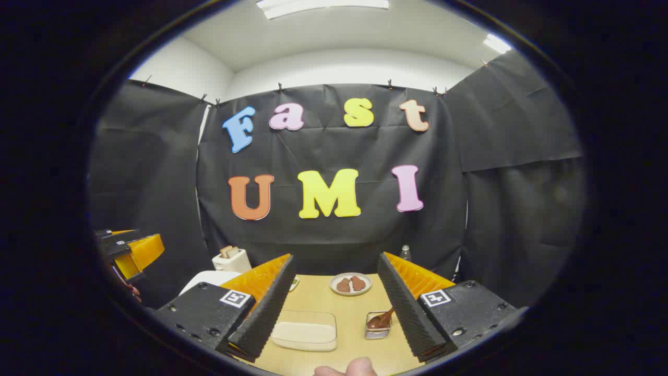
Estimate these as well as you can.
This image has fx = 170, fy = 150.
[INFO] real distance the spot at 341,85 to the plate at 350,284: 59 inches
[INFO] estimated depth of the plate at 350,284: 28 inches
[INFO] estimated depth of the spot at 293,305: 21 inches
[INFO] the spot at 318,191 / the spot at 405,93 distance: 46 inches
